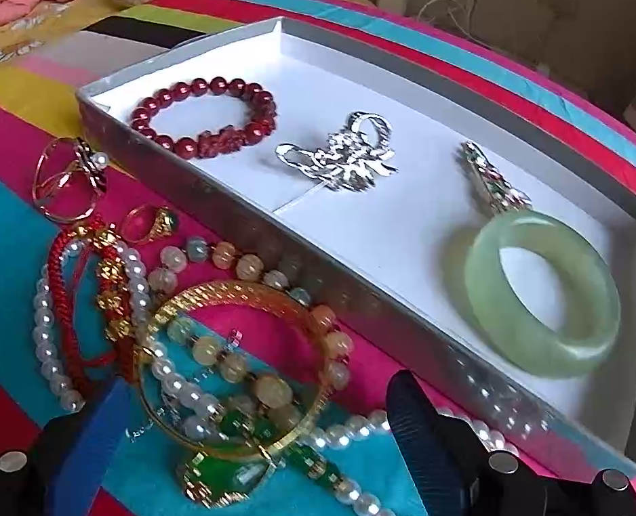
depth reading for the jewelled clip seen at [493, 185] = 20.1 centimeters
the silver brooch seen at [344, 158] depth value = 19.2 centimeters
Distance (the surface at [373, 461], the green pendant seen at [222, 479]) = 4.7 centimeters
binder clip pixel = No binder clip in this image
the surface at [369, 393] camera depth = 13.3 centimeters
